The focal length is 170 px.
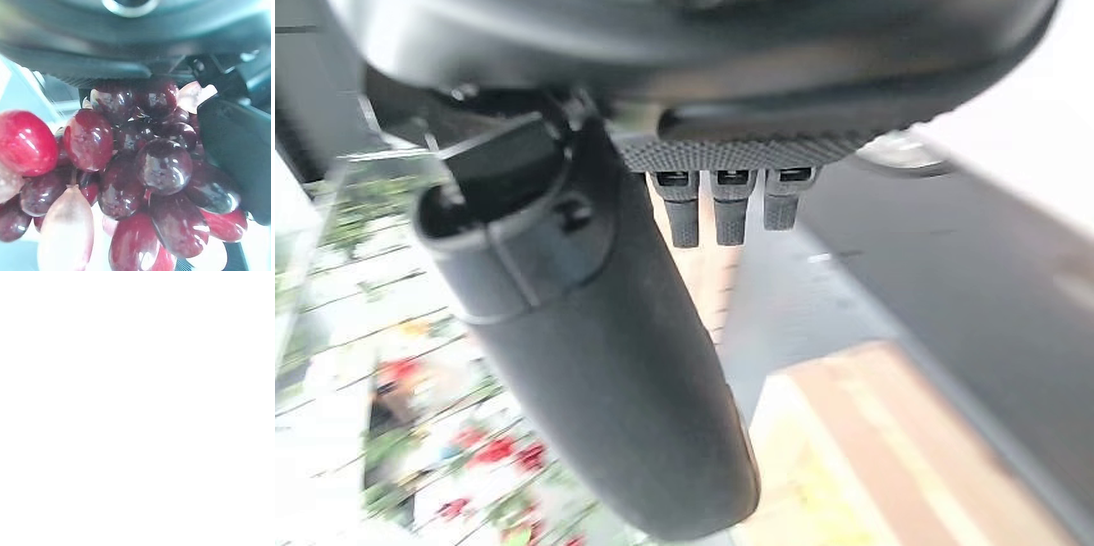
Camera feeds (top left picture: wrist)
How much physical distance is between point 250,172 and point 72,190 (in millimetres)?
69

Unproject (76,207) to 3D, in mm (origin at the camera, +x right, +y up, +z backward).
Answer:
(-25, -30, -70)

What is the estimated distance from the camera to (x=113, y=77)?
63mm

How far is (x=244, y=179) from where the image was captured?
0.065 meters

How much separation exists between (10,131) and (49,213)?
3.6cm

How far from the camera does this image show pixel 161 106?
0.083m

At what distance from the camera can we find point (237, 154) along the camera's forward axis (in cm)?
6.3

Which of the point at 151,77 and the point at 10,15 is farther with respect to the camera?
the point at 151,77

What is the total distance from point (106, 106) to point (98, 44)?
29 millimetres

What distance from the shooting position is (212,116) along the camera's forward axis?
0.067 metres

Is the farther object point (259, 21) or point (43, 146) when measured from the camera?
point (43, 146)

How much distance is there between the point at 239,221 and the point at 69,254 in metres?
0.069

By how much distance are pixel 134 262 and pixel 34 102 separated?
652mm

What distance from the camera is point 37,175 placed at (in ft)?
0.237

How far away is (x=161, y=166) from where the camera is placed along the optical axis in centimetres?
6.0

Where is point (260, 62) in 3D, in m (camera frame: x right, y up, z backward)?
(0.038, 0.022, -0.055)

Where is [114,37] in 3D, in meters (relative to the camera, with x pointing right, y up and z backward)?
(-0.006, 0.028, -0.051)

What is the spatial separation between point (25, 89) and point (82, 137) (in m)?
0.608

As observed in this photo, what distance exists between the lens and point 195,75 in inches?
2.55

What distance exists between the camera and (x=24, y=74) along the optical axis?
55.3 centimetres
